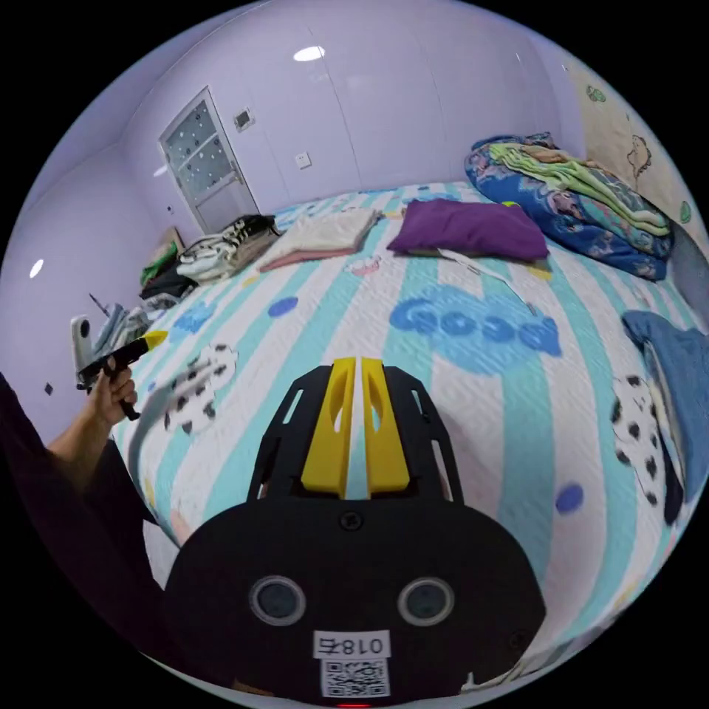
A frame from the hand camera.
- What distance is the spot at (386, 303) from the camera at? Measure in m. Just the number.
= 0.366
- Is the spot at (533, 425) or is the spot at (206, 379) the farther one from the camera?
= spot at (206, 379)
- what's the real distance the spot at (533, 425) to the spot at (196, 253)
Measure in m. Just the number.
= 1.187
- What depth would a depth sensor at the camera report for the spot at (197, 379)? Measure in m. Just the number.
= 0.374
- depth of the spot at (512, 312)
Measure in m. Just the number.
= 0.287
